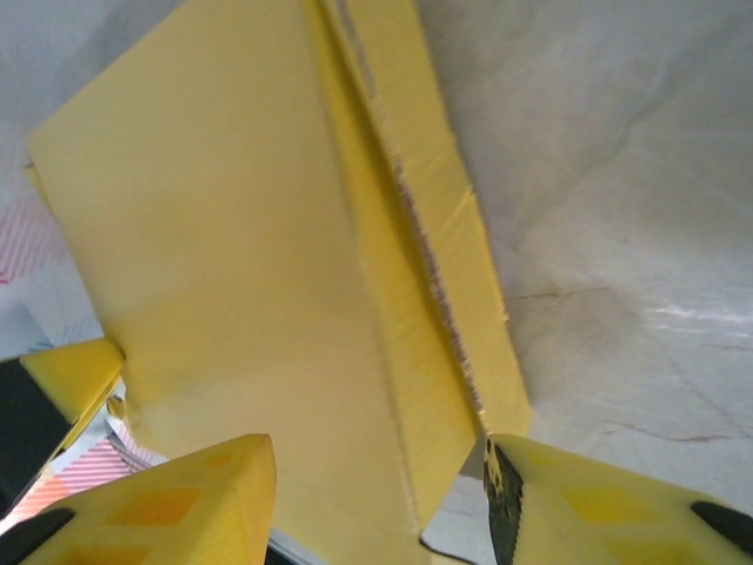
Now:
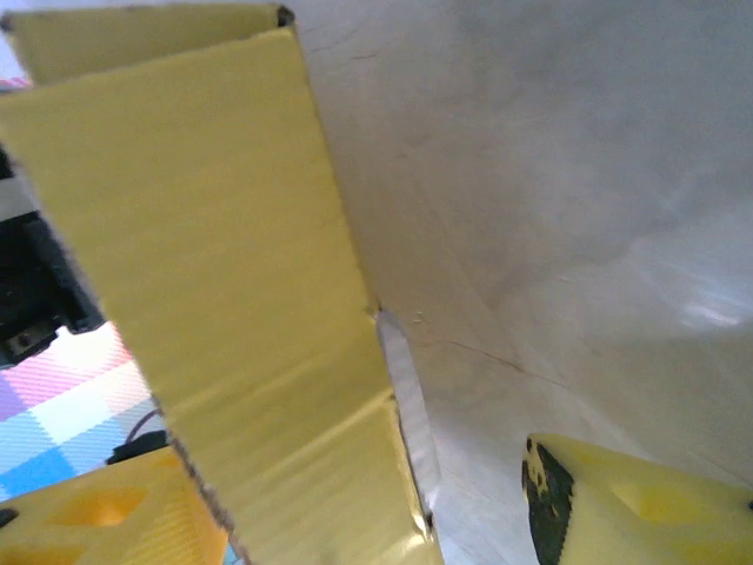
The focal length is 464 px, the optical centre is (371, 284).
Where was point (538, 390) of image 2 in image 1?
[578, 306]
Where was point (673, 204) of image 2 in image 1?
[654, 89]
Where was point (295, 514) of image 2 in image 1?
moved
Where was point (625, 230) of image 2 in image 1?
[621, 125]
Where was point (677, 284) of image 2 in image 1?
[674, 149]
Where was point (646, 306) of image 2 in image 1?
[655, 179]
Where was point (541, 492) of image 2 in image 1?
on the gripper
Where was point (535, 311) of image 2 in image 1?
[560, 231]
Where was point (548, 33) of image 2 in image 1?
[522, 0]
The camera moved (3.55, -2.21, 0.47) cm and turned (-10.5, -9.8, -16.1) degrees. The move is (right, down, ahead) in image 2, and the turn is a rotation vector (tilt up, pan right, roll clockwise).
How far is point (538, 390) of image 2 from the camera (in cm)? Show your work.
In image 1: (578, 306)
Lens distortion: small
Corrected for the turn = (578, 306) rotated by (10.5, 9.8, 16.1) degrees = (676, 294)
Shift in x = 676 − 538 = 138 px
Pixels from centre = 676 − 371 = 305 px
Depth = (focal length × move right − pixels from centre × move ahead) / shift = (464 × 3.55 − 305 × 0.47) / 138 = (1647.2 − 143.35) / 138 = 1503.85 / 138 = 10.9 cm
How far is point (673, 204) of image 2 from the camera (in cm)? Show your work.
In image 1: (654, 89)
Lens distortion: small
Corrected for the turn = (654, 89) rotated by (10.5, 9.8, 16.1) degrees = (882, 66)
Shift in x = 882 − 673 = 209 px
Pixels from centre = 882 − 371 = 511 px
Depth = (focal length × move right − pixels from centre × move ahead) / shift = (464 × 3.55 − 511 × 0.47) / 209 = (1647.2 − 240.17) / 209 = 1407.03 / 209 = 6.7 cm
